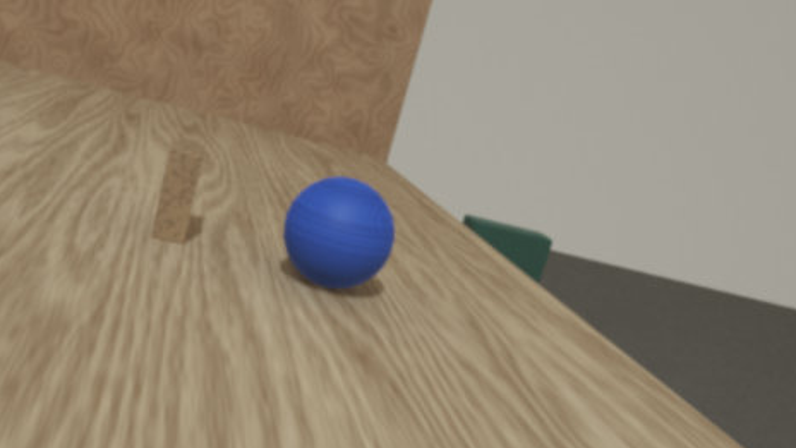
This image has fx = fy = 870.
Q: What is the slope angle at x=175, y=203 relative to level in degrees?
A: 90
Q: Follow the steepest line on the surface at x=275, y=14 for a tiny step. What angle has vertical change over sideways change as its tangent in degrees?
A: 90
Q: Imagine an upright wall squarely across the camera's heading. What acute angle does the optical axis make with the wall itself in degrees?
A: 80
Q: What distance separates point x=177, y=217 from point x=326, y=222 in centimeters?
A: 10.2
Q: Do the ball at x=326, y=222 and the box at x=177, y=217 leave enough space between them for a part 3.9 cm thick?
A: yes
